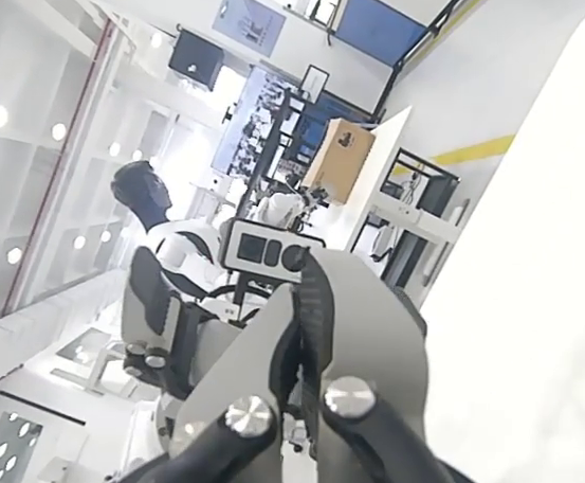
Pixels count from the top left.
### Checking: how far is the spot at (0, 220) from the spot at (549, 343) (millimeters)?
5331 mm.

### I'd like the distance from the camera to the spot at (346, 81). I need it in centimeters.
508.6 cm.

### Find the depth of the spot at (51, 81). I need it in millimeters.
4747 mm.

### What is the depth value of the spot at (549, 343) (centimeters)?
34.8 cm.

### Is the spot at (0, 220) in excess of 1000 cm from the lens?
Nope.

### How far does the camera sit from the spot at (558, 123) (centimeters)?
48.8 cm.

